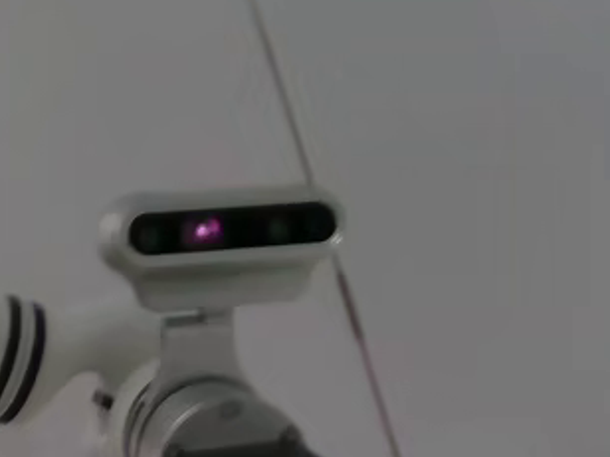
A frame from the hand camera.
### How far back from the lens is the surface at (256,22)? In cm, please.
81.3 cm.

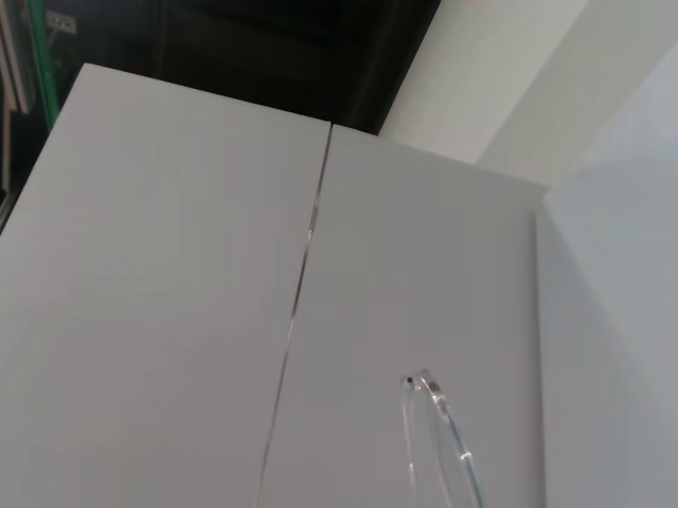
### How far back from the lens is the surface at (23,202)? In cm, please.
80.7 cm.

